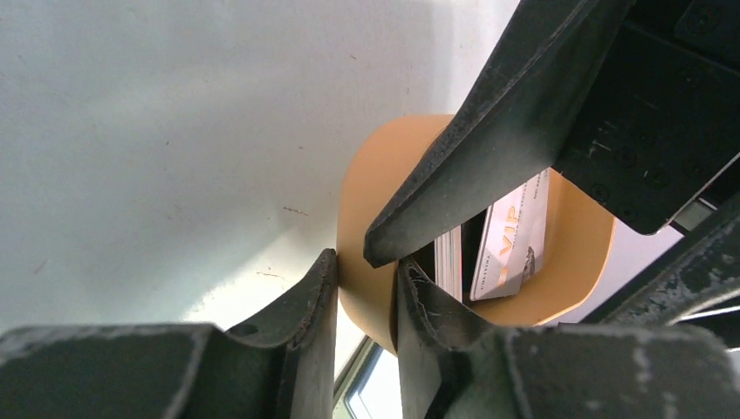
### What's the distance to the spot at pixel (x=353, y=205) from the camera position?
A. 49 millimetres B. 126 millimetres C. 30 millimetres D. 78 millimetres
B

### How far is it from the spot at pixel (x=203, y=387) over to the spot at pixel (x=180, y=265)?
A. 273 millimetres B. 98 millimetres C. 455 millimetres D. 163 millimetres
B

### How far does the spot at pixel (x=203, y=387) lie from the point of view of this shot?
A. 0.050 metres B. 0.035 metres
B

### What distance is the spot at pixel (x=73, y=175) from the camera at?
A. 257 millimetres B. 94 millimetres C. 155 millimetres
B

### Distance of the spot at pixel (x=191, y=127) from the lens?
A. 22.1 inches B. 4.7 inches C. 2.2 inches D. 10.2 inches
B

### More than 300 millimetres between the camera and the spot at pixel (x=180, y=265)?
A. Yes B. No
B

